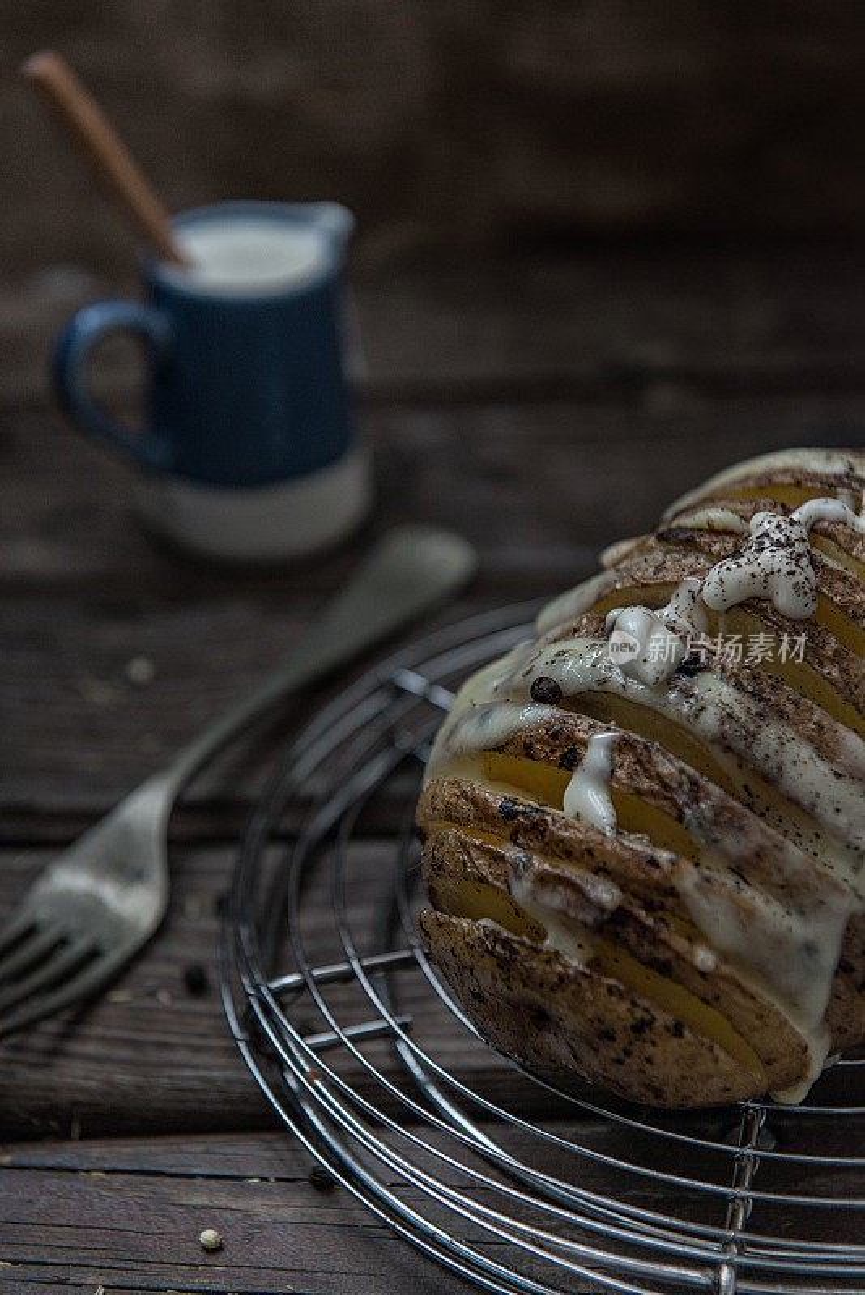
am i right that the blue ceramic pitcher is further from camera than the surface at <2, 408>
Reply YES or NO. NO
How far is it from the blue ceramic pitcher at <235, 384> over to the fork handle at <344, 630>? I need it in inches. 2.6 inches
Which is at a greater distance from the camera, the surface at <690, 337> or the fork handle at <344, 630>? the surface at <690, 337>
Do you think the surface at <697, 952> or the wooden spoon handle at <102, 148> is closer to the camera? the surface at <697, 952>
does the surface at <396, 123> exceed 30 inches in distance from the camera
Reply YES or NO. NO
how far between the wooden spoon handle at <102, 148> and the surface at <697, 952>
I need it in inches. 9.5 inches
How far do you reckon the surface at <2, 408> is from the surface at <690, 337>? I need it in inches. 7.7 inches
